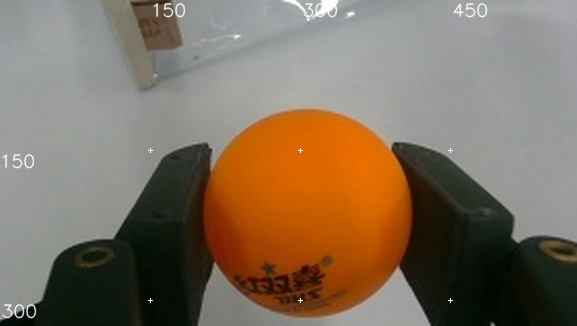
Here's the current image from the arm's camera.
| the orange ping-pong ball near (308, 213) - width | 4.2 cm. |
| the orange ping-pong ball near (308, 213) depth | 8.2 cm. |
